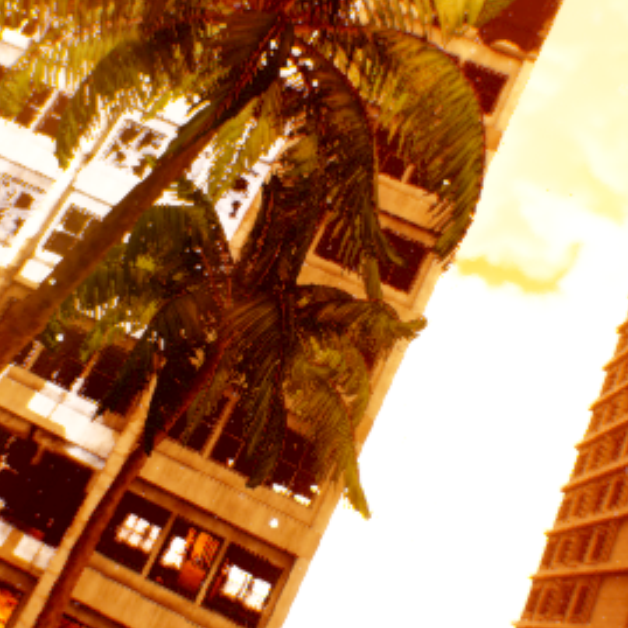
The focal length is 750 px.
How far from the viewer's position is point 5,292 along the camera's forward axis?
62.0 feet

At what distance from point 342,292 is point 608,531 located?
1330 inches

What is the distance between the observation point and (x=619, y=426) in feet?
143

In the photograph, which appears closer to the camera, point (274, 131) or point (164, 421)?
point (164, 421)

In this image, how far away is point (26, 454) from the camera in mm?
24468

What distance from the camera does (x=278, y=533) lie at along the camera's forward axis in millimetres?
16987

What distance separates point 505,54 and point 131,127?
1110 cm

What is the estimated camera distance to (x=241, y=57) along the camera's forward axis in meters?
6.69

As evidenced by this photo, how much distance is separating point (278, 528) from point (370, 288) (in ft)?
28.8

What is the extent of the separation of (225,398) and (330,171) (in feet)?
36.1

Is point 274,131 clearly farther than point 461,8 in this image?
Yes

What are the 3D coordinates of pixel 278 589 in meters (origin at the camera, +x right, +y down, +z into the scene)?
(-0.86, 6.26, 16.66)

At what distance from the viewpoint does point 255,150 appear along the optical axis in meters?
11.0

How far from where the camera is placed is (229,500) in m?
17.2

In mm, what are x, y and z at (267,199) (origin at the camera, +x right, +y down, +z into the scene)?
(-660, -1493, 9917)

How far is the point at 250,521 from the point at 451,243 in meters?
11.7

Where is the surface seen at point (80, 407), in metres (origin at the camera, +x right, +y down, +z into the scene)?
(-5.79, 2.31, 17.91)

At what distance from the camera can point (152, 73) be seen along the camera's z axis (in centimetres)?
851

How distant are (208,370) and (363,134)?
332cm
